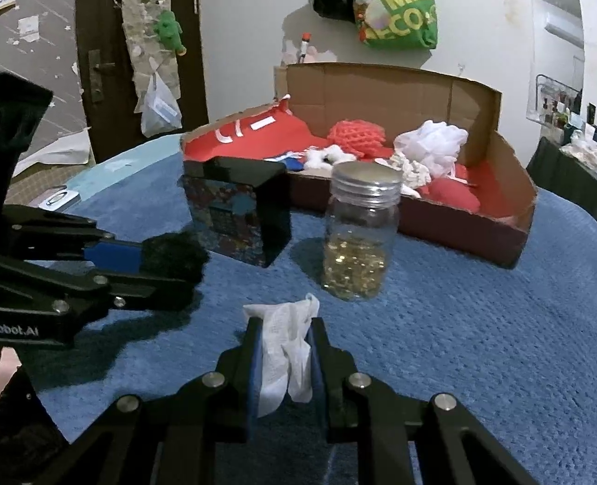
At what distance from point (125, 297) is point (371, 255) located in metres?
0.130

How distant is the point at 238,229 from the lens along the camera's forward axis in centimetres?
19.3

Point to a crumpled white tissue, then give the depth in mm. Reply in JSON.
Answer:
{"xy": [287, 350], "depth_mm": 104}

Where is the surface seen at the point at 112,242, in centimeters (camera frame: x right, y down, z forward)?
(-10.6, -0.1, 13.9)

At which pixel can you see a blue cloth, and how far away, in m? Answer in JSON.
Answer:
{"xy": [492, 350], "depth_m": 0.133}

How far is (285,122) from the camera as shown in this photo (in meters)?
0.454

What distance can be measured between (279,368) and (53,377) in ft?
0.478

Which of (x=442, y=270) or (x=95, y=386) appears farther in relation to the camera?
(x=442, y=270)

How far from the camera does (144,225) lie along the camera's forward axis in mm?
253

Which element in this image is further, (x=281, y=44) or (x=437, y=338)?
(x=281, y=44)

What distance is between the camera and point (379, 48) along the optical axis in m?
0.972

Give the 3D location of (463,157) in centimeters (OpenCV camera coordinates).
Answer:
(26.0, -13.6, 38.0)

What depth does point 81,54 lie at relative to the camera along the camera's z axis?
29.57 inches

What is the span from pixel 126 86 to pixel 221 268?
137.5 cm

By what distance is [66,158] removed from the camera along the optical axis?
0.826 meters

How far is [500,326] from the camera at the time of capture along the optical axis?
0.481 ft

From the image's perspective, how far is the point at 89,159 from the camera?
0.939m

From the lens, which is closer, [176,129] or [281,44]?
[281,44]

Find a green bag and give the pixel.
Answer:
(400, 10)

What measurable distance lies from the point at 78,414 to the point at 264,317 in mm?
119
